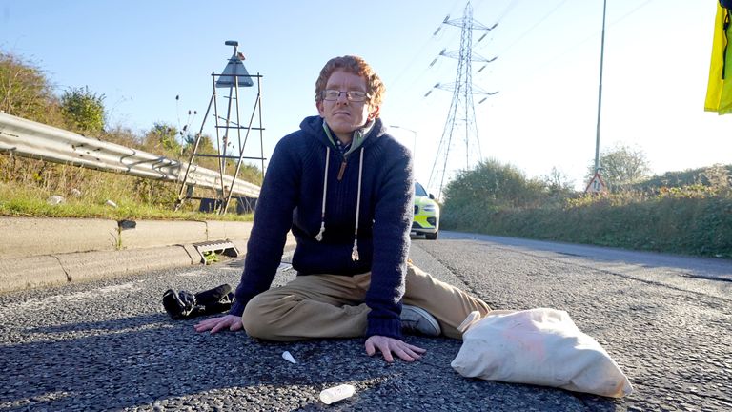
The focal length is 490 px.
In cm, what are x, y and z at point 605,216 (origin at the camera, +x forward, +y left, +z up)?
(1762, -864, -36)

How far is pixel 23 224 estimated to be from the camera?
124 inches

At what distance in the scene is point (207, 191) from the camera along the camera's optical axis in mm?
9812

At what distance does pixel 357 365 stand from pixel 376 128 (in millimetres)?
1242

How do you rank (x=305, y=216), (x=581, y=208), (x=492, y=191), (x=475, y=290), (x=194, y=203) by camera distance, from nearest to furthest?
1. (x=305, y=216)
2. (x=475, y=290)
3. (x=194, y=203)
4. (x=581, y=208)
5. (x=492, y=191)

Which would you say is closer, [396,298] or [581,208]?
[396,298]

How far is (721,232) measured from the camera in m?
12.6

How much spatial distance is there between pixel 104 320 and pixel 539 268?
15.4ft

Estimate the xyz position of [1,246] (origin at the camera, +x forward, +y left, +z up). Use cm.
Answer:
(298, 223, -25)

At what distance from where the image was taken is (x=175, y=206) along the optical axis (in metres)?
6.98

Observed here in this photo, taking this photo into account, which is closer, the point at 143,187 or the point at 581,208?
the point at 143,187

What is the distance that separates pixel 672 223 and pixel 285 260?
13.3 m

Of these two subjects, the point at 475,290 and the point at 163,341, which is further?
the point at 475,290

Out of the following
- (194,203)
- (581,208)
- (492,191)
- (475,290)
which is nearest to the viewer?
(475,290)

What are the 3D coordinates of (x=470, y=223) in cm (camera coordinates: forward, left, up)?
(3078, -657, -111)

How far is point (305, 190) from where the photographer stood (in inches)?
100

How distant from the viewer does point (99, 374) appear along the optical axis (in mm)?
1652

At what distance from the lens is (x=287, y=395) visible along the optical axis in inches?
60.2

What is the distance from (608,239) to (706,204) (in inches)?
127

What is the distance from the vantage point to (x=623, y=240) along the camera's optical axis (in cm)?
1553

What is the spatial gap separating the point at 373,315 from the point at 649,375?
1102 millimetres

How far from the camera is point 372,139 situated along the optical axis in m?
2.54

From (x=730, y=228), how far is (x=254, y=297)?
14.3 meters
